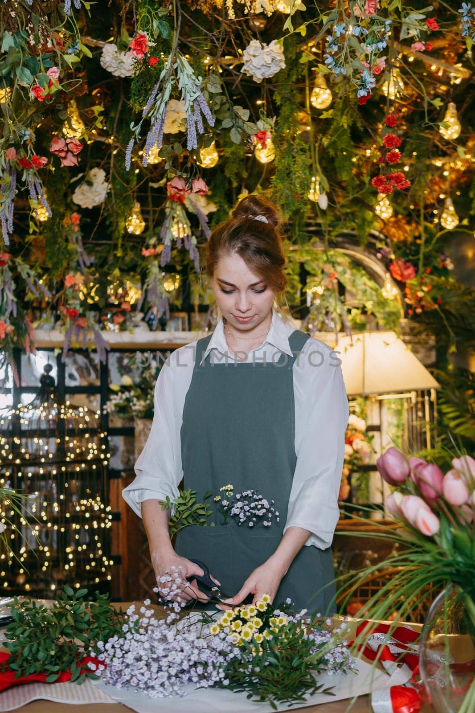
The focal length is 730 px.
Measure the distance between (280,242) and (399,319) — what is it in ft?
9.17

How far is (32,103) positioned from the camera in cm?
200

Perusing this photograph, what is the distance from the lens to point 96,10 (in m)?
2.66

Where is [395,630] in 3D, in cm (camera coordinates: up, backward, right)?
(-51, -135, 29)

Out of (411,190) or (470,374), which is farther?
(470,374)

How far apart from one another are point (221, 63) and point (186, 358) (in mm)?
1046

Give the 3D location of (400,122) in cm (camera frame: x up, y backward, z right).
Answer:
(110, -342, 77)

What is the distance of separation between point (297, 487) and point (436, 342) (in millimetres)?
3169

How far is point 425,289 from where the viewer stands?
14.7 ft

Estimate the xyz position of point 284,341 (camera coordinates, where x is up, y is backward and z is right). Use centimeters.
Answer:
(4, -192, 13)

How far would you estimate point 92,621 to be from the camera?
128cm

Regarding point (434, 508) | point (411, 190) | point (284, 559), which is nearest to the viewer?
point (434, 508)

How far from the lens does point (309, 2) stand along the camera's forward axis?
2.59 m

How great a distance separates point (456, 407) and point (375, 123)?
180cm

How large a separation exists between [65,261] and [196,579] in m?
2.21

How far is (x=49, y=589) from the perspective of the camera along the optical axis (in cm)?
393

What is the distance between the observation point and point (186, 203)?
9.56 ft

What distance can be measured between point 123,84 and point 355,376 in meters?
1.94

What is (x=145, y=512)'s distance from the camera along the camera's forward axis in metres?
1.75

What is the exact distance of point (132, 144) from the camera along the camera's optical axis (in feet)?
5.75

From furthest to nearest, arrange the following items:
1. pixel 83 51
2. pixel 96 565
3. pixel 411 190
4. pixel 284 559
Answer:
1. pixel 96 565
2. pixel 411 190
3. pixel 83 51
4. pixel 284 559

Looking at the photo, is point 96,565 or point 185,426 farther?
point 96,565

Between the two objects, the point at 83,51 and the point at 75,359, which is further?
the point at 75,359
